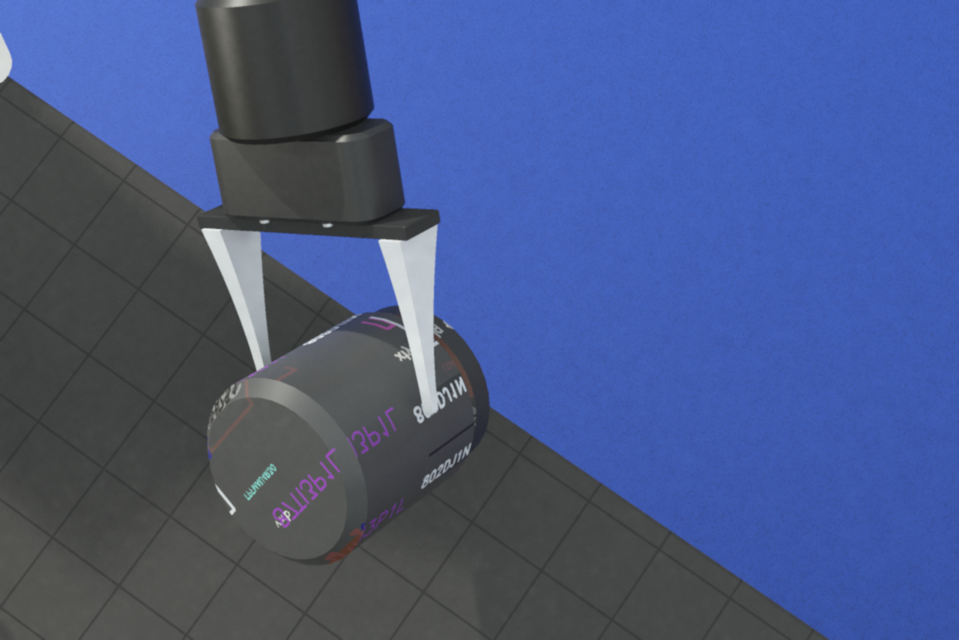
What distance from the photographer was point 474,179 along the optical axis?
1.649 m

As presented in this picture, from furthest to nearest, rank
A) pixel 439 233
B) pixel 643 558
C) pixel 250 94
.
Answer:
pixel 439 233, pixel 643 558, pixel 250 94

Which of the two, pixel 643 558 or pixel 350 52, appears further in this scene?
pixel 643 558

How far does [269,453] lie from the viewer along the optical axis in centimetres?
68.0

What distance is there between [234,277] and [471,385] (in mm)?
114

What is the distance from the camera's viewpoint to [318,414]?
2.169 ft

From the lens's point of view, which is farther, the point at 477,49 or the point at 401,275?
the point at 477,49

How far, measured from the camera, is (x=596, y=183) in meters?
1.647

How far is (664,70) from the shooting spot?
1.671 metres

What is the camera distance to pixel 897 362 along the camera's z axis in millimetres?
1604

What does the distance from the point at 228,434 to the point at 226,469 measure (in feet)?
0.059

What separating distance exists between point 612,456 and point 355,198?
38.04 inches

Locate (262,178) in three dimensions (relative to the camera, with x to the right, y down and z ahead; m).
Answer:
(-0.089, -0.058, 0.678)

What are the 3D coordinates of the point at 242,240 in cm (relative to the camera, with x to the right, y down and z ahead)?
(-10.3, -3.5, 71.8)

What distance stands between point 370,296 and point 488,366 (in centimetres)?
13.6

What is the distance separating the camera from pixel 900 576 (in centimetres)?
156.0

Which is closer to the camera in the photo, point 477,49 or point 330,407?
point 330,407

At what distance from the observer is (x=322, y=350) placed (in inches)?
27.44

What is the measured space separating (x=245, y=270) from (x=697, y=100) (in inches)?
40.02

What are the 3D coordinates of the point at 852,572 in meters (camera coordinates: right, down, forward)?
(0.354, 0.239, 1.562)

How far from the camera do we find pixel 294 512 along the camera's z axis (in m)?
0.684

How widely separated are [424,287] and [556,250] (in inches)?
38.04

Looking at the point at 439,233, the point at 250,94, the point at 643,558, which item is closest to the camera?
the point at 250,94
